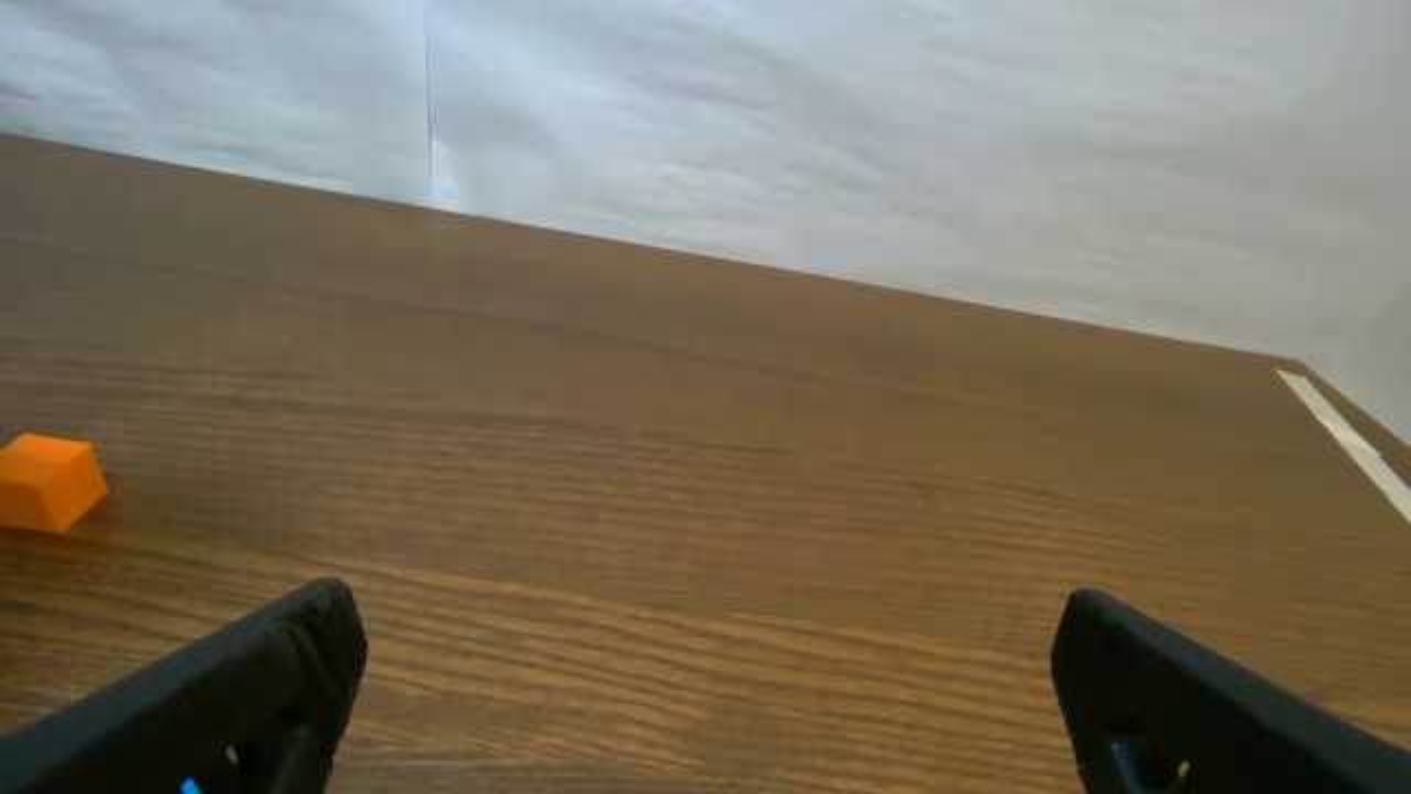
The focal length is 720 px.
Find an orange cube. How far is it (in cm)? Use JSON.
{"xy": [47, 479], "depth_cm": 27.3}
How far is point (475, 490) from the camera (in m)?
0.344
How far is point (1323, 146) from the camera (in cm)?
54.9
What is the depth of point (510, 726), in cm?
25.1
